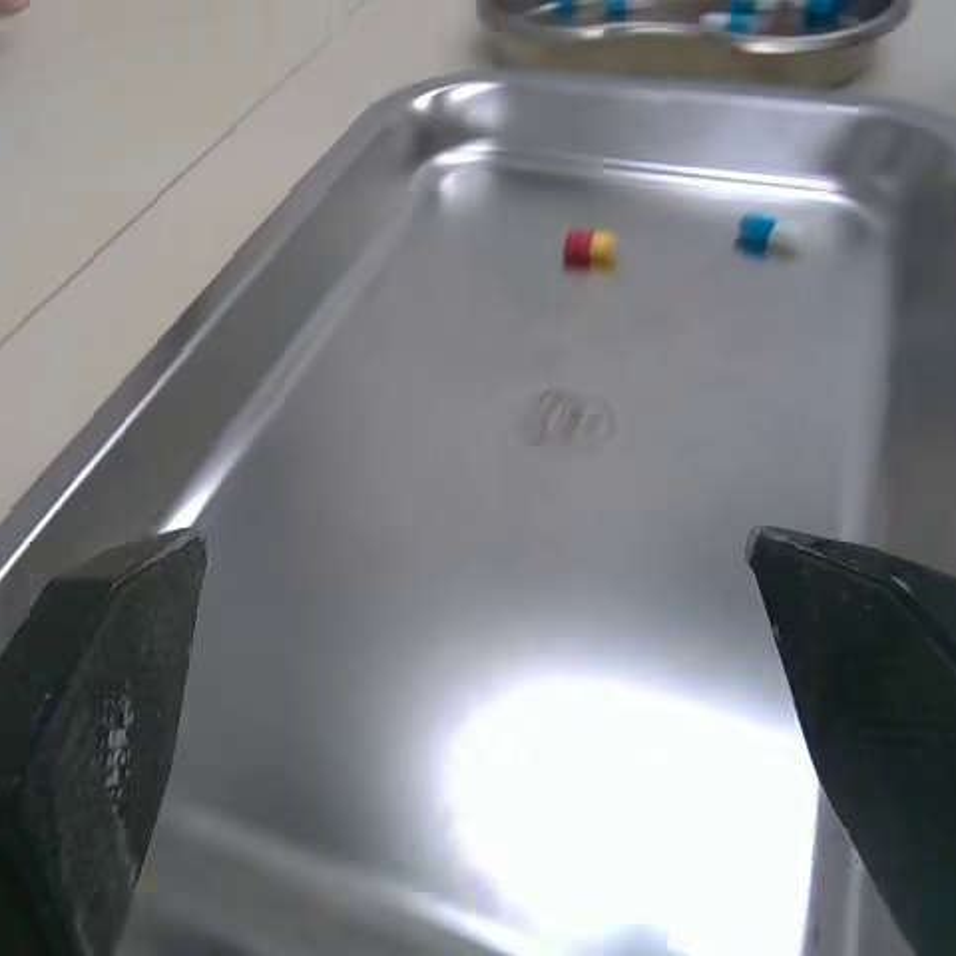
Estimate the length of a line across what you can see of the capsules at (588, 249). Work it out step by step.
Real span ≈ 1.7 cm
Edges: (564, 249), (616, 249)
Span in pixels = 616 - 564 = 52 px
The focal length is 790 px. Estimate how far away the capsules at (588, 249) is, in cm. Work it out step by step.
Distance from the camera = focal length * real span / span in pixels = 790 * 1.7 / 52 = 25.8 cm
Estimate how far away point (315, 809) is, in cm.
16.0
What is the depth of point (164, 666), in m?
0.084
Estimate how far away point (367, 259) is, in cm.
27.8
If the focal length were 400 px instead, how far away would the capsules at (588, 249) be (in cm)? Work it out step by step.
Distance from the camera = focal length * real span / span in pixels = 400 * 1.7 / 52 = 13.1 cm
